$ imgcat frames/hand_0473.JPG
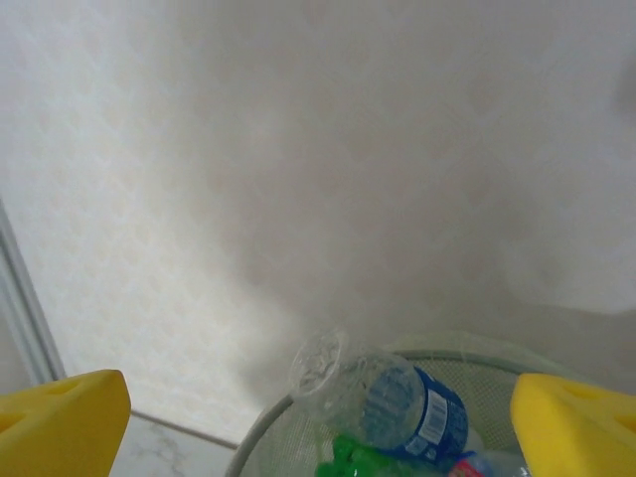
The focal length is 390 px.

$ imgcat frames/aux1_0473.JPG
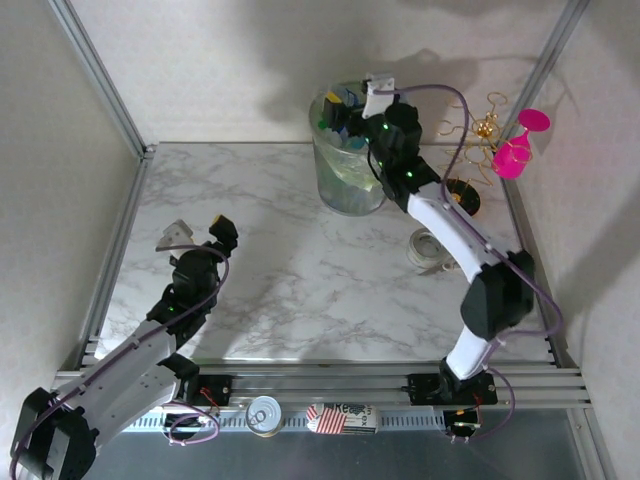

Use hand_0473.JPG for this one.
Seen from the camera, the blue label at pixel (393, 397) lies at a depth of 25.7 centimetres.
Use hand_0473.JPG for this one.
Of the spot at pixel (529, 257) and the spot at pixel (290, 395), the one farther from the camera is the spot at pixel (529, 257).
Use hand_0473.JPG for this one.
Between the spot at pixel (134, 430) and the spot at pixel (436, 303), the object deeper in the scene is the spot at pixel (134, 430).
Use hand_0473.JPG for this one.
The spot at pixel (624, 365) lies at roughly 32.3 centimetres from the camera.
